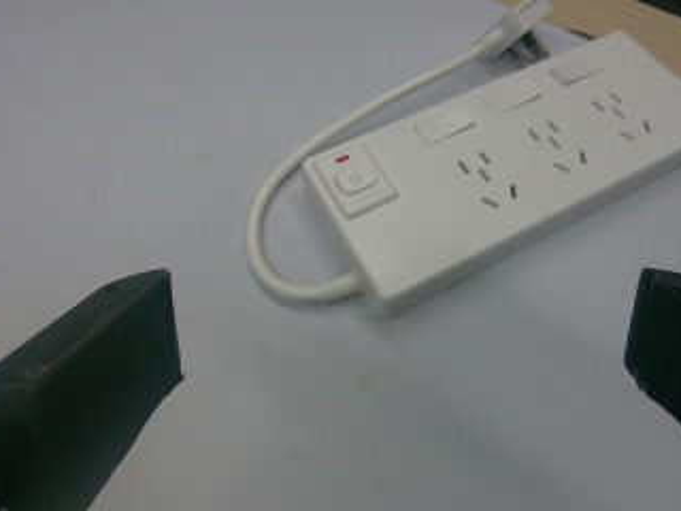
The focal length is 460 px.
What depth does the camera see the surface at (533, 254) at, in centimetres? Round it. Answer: 23 centimetres
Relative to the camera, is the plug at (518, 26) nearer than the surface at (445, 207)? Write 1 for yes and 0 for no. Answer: 0
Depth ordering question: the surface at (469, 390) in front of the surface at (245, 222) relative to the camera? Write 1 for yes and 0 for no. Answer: 1
